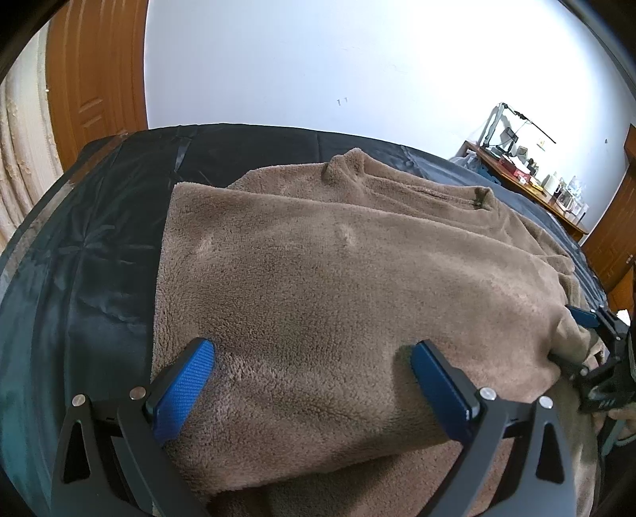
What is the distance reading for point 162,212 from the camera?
0.594 feet

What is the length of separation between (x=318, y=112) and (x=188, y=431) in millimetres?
1458

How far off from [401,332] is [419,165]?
1.048 ft

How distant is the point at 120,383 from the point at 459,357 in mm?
184

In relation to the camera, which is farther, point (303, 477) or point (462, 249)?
point (462, 249)

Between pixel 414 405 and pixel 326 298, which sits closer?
pixel 414 405

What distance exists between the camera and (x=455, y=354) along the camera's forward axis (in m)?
0.104

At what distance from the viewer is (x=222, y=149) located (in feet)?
0.867

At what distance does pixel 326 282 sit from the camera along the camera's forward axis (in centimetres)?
11.9

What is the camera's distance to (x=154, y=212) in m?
0.179

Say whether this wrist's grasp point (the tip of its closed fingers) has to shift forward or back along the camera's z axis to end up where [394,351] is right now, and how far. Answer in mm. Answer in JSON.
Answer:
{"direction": "back", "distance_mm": 27}

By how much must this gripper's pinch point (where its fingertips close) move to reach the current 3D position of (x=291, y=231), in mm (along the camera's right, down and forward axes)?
(-14, -56, 7)

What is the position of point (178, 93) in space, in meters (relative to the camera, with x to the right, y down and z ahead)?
(-0.804, -1.028, 0.984)

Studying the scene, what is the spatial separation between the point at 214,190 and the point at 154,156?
0.191m

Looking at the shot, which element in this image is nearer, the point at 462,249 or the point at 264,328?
the point at 264,328

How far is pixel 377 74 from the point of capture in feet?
3.258

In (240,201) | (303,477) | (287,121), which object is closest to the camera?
(303,477)

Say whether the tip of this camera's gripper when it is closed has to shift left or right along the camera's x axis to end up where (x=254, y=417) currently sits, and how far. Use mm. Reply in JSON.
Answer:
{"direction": "left", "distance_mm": 24}

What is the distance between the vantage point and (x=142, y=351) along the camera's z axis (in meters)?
0.110

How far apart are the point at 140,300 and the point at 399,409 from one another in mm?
160

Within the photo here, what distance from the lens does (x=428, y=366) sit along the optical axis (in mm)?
88

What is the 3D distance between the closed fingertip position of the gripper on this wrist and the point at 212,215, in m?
0.095

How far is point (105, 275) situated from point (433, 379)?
8.39 inches

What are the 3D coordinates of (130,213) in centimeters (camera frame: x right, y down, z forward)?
(-17.2, -5.1, 17.4)

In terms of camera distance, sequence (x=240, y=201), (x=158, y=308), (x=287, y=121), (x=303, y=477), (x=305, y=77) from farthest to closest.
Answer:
(x=287, y=121), (x=305, y=77), (x=240, y=201), (x=158, y=308), (x=303, y=477)

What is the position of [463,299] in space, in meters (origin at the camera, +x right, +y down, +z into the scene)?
(0.086, 0.017, 0.123)

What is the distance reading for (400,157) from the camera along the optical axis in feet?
1.097
